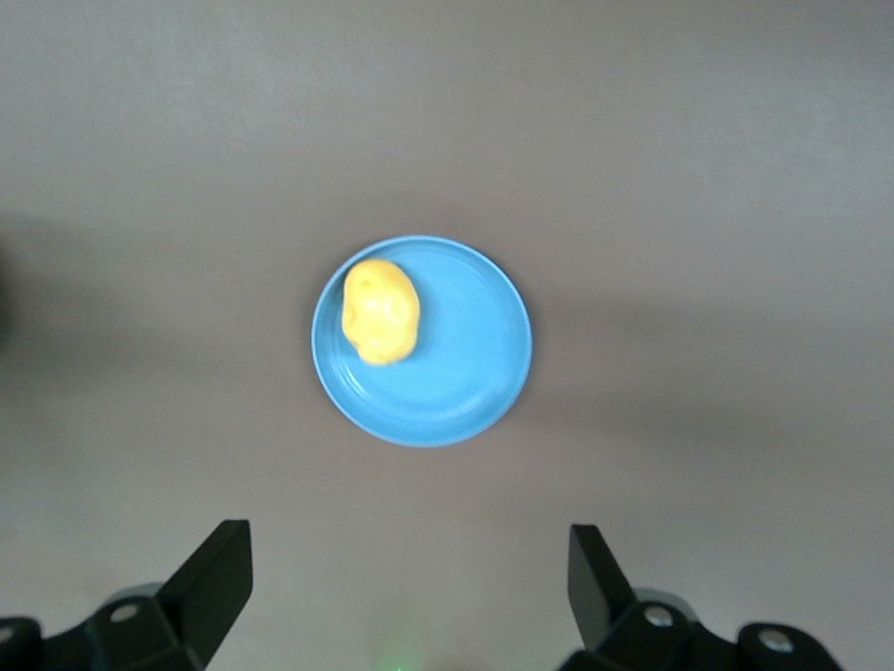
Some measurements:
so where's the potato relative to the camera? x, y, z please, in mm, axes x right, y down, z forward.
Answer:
(-58, -22, 453)
